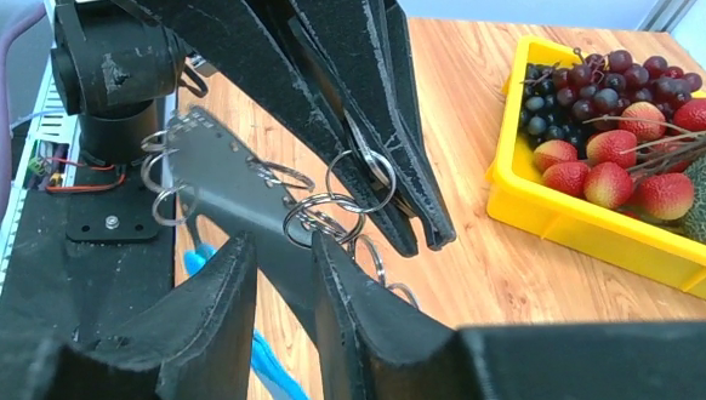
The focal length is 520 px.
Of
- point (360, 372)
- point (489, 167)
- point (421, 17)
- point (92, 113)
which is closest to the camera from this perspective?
point (360, 372)

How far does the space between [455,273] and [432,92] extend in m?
0.236

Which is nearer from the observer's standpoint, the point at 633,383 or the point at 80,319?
the point at 633,383

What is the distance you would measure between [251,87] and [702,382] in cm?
10.6

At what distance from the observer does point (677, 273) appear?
47.4cm

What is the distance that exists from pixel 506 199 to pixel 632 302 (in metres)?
0.136

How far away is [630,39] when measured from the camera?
78.1 cm

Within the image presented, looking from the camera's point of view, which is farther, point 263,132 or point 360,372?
point 263,132

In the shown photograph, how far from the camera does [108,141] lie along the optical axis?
0.392 metres

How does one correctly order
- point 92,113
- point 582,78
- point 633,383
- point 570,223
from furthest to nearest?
point 582,78
point 570,223
point 92,113
point 633,383

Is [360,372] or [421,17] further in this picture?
[421,17]

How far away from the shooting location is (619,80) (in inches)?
20.59

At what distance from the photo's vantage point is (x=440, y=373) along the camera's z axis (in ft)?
0.139

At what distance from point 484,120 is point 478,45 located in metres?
0.150

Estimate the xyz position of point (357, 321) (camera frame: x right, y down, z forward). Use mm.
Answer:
(0, 20, 87)

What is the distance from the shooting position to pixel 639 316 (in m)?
0.467

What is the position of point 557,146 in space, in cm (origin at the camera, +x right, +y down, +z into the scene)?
(19.6, -5.3, 52.8)

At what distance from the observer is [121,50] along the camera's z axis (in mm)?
327

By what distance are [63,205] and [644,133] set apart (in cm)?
50.8

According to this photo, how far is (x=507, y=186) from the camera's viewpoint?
1.465ft

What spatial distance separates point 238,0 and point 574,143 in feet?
1.631

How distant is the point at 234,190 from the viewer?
165mm

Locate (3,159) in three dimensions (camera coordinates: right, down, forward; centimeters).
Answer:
(-29.3, -3.4, 40.2)
